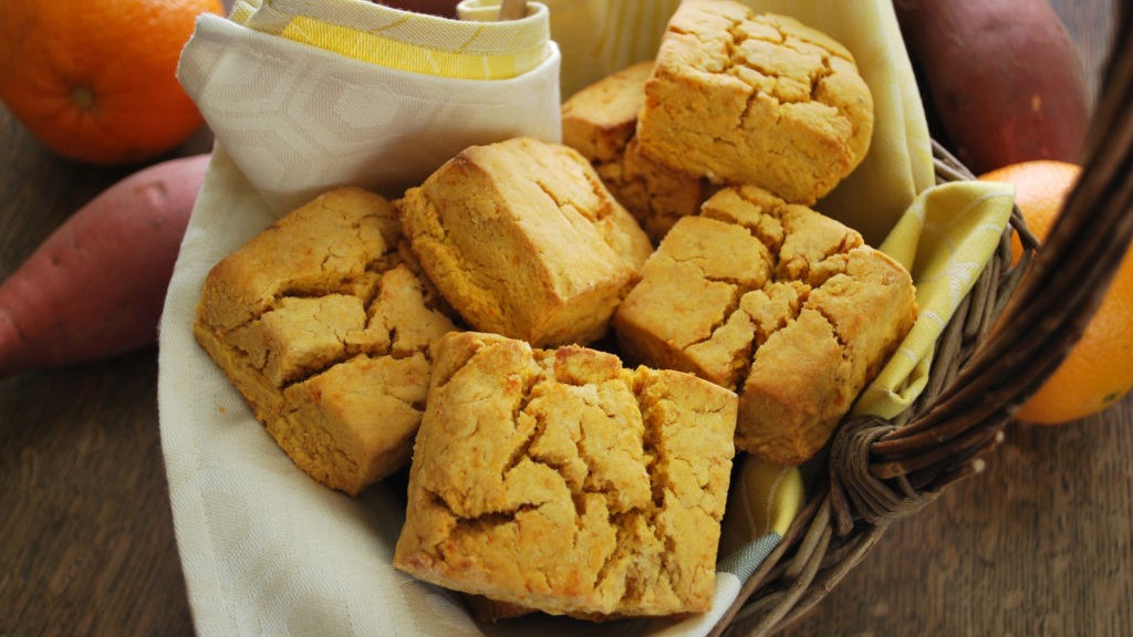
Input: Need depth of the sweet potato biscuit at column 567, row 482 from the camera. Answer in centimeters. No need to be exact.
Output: I'd estimate 26 cm.
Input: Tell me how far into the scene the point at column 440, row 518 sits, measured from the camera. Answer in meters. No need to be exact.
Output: Around 0.25 m.
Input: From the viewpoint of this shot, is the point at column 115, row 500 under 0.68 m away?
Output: yes
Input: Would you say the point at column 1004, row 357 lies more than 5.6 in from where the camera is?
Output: yes
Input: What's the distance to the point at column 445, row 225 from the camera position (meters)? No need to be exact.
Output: The depth is 0.30 m.
